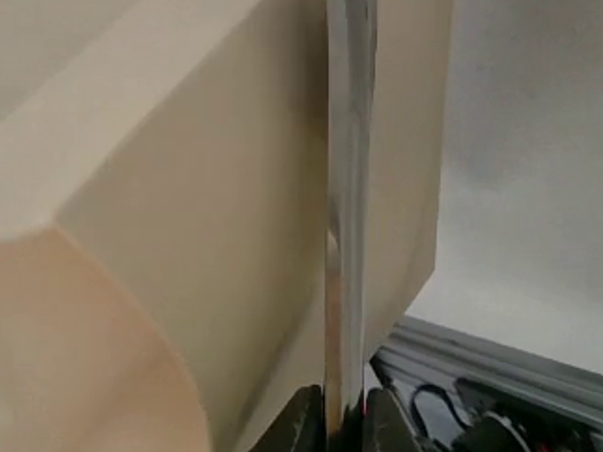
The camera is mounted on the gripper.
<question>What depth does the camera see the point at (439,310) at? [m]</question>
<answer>0.696</answer>
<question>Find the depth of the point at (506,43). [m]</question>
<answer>0.413</answer>
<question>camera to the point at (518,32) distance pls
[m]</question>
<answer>0.400</answer>
